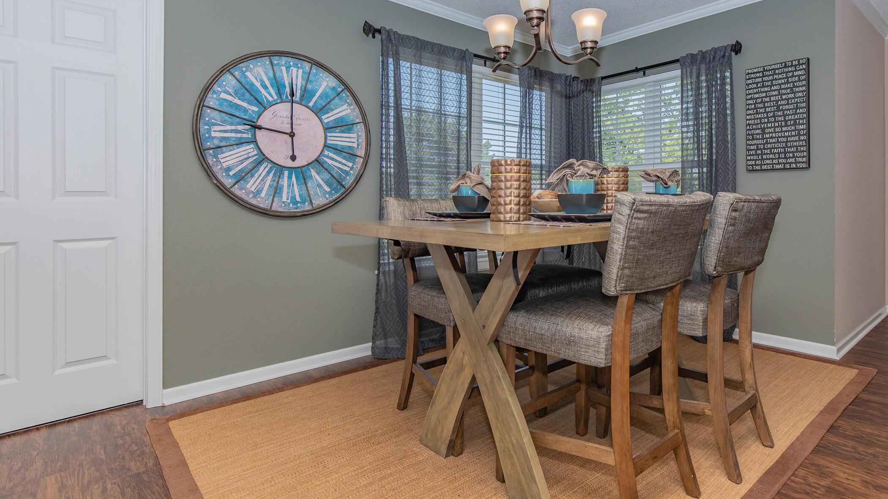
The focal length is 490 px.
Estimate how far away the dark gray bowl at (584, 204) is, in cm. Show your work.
Endpoints: (558, 200), (604, 200)
Physical size: about 16.5 cm
Apparent size = 604 - 558 = 46 px
Distance from the camera = focal length * physical size / apparent size = 490 * 16.5 / 46 = 175.8 cm
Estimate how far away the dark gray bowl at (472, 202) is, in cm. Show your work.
Endpoints: (452, 200), (489, 201)
Physical size: about 15.4 cm
Apparent size = sqrt((489 - 452)^2 + (201 - 200)^2) = 37 px
Distance from the camera = focal length * physical size / apparent size = 490 * 15.4 / 37 = 203.9 cm
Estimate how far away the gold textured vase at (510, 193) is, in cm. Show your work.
Endpoints: (511, 158), (510, 221)
Physical size: about 23.1 cm
Apparent size = sqrt((511 - 510)^2 + (221 - 158)^2) = 63 px
Distance from the camera = focal length * physical size / apparent size = 490 * 23.1 / 63 = 179.7 cm
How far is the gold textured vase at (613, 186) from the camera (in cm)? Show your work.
Endpoints: (611, 165), (611, 211)
Physical size: about 19.5 cm
Apparent size = 211 - 165 = 46 px
Distance from the camera = focal length * physical size / apparent size = 490 * 19.5 / 46 = 207.7 cm
